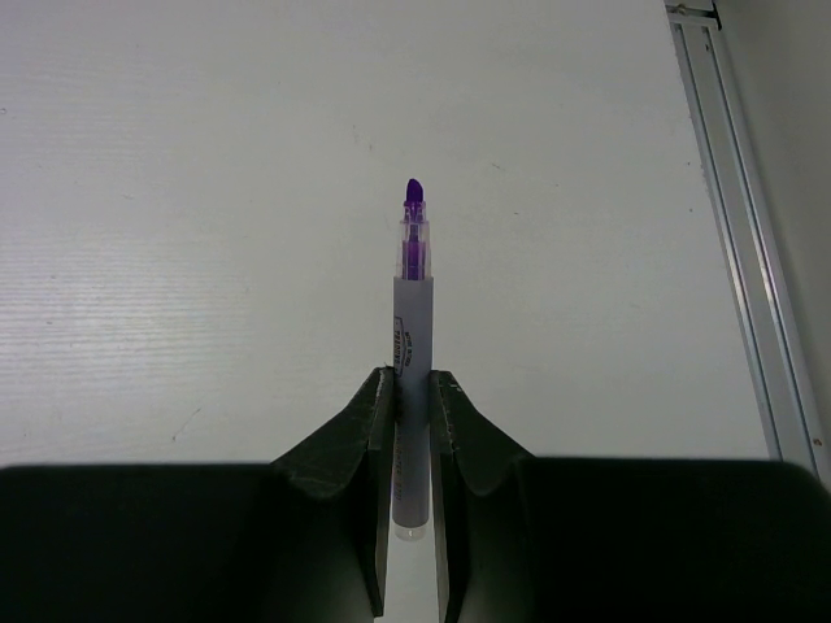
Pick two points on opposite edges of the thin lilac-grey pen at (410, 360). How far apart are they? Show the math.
Physical span ≈ 1.0 cm
Edges: (393, 360), (431, 360)
Span in the image = 431 - 393 = 38 px
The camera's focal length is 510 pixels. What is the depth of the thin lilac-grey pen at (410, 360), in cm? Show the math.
Distance from the camera = focal length × physical span / span in the image = 510 × 1.0 / 38 = 13.4 cm
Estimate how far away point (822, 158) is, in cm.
43.1
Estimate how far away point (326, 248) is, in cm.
31.6
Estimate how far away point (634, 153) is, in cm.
39.1
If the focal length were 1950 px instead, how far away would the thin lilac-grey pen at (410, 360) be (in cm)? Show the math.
Distance from the camera = focal length × physical span / span in the image = 1950 × 1.0 / 38 = 51.3 cm
